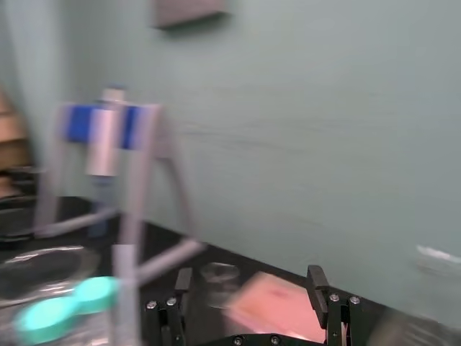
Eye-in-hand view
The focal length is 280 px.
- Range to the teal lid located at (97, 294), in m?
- It's roughly 0.235m from the lens.
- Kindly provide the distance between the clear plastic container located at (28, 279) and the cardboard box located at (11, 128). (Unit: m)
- 1.601m or so.
